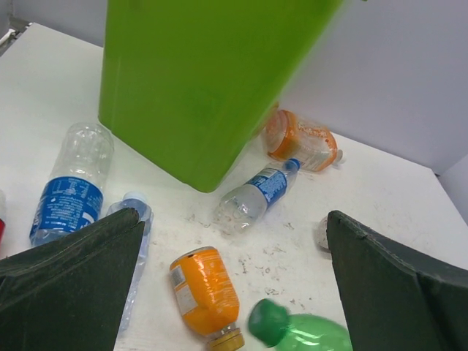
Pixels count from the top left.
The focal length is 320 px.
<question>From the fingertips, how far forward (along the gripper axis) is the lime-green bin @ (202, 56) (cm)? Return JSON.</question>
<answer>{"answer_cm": 26.2}</answer>
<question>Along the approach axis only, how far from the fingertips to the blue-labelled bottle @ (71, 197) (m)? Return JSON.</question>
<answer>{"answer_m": 0.118}</answer>
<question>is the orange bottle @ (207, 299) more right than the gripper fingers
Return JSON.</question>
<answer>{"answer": false}</answer>
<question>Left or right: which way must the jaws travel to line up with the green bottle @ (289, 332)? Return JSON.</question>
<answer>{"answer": "right"}</answer>
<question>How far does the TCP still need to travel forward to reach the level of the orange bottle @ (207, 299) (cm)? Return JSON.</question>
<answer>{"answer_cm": 3.5}</answer>
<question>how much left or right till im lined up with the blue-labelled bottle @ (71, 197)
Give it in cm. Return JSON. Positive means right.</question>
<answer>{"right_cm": -18.4}</answer>
